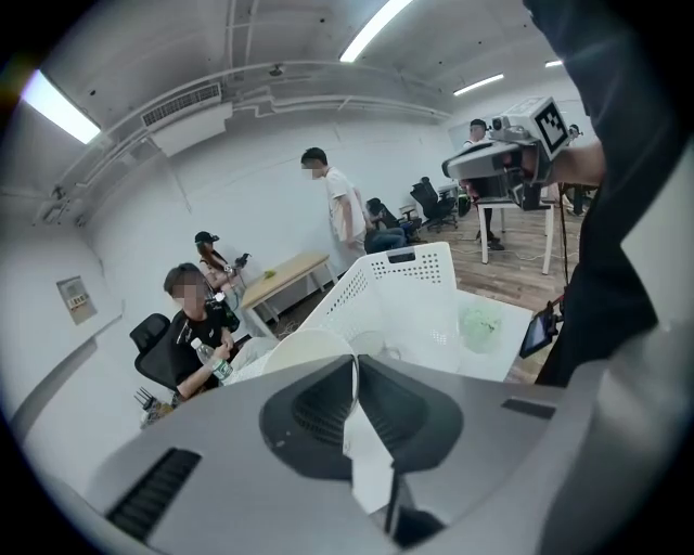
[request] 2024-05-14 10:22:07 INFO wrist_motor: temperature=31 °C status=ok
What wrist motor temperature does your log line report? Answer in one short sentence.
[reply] The log reports a wrist motor temperature of 31 °C.
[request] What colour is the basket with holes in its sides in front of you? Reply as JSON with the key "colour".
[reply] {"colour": "white"}
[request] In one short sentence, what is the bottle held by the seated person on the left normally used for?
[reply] It is normally used for holding a drink such as water.
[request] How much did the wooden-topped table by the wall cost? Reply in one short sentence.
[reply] I can't tell the table's price from what I see.
[request] How much distance separates the camera from the basket at (400,293), in meters? Return JSON.
[reply] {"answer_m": 0.49}
